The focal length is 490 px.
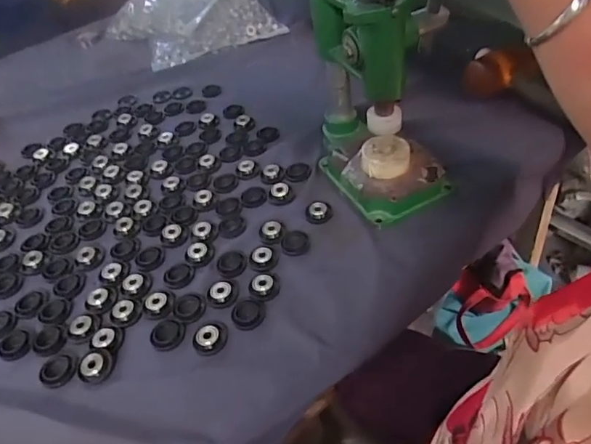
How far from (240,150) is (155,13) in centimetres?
42.5

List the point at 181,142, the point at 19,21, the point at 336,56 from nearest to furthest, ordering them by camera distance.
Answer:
1. the point at 336,56
2. the point at 181,142
3. the point at 19,21

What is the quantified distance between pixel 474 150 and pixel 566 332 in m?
0.379

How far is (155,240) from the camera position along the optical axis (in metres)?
0.591

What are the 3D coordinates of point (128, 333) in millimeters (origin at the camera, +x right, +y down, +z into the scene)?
(-168, 112, 503)

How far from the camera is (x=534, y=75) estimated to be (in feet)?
2.287

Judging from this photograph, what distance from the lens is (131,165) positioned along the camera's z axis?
700 millimetres

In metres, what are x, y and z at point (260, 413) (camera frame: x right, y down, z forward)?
(-0.031, 0.169, 0.435)

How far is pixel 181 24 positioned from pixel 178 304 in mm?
603

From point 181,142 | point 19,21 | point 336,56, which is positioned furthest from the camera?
point 19,21

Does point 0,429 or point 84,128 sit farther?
point 84,128

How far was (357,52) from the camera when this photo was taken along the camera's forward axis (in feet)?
1.561

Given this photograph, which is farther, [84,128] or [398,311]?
[84,128]

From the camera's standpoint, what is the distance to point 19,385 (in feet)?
1.557

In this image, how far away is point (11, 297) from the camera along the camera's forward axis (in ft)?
1.814

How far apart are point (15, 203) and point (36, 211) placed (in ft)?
0.132

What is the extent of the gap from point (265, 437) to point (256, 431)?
0.012 metres

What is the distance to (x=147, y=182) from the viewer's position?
67.7cm

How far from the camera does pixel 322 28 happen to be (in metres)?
0.549

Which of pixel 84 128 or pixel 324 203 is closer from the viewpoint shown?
pixel 324 203

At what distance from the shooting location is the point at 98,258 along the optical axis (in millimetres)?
582

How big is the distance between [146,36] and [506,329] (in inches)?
34.63

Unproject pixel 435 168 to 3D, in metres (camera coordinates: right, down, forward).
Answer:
(0.167, -0.063, 0.570)
